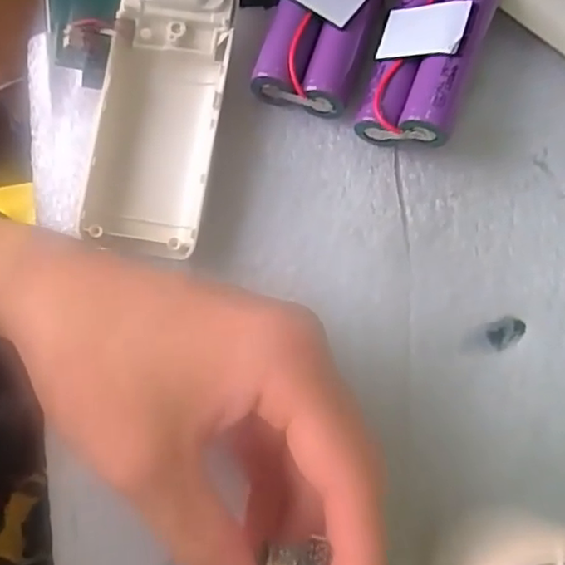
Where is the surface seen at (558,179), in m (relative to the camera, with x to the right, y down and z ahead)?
(0.103, -0.039, 0.232)

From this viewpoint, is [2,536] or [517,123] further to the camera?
[2,536]

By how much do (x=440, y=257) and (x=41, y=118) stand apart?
16.4 cm

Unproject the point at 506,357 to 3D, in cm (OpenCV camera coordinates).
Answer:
(8.0, 2.7, 22.2)

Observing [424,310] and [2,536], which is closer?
[424,310]

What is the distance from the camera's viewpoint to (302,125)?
232 mm

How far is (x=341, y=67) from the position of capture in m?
0.22

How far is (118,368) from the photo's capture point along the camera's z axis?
0.520 feet

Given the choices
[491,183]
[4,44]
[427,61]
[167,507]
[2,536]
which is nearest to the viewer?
[167,507]

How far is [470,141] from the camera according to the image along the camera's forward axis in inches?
9.12

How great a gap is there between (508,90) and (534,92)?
0.01 meters

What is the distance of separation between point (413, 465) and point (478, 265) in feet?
0.25

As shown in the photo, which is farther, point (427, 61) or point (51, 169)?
point (51, 169)

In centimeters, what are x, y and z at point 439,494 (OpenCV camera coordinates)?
(5.4, 7.3, 21.3)

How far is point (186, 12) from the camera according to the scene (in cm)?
21.7

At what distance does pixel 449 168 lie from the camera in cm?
22.9

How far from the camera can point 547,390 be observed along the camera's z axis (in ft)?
0.72

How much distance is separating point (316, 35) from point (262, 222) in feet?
0.23

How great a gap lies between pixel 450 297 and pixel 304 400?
0.09m

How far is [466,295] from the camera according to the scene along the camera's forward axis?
0.23 m

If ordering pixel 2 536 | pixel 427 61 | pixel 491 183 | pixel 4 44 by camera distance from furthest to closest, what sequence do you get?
pixel 4 44
pixel 2 536
pixel 491 183
pixel 427 61

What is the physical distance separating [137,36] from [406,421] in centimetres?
17.0

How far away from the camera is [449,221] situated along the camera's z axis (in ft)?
0.75
